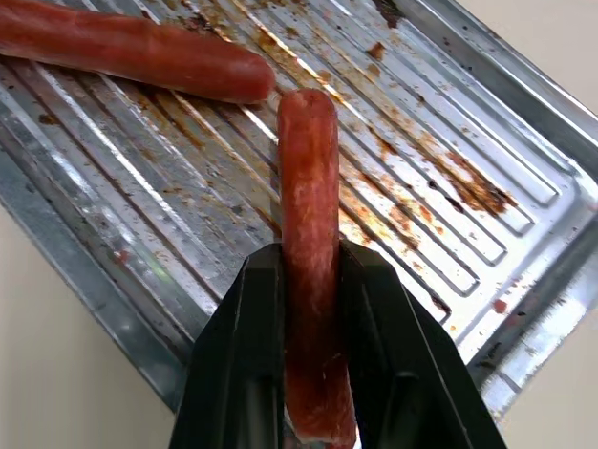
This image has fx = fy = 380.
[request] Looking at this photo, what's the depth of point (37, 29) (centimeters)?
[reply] approximately 10.1 cm
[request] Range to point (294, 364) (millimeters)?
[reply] approximately 85 mm
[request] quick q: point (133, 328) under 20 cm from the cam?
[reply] yep
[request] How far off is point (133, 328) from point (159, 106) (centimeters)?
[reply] approximately 6.9 cm
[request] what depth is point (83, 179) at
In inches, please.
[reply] approximately 4.2 in
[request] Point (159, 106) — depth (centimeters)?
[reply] approximately 11.8 cm
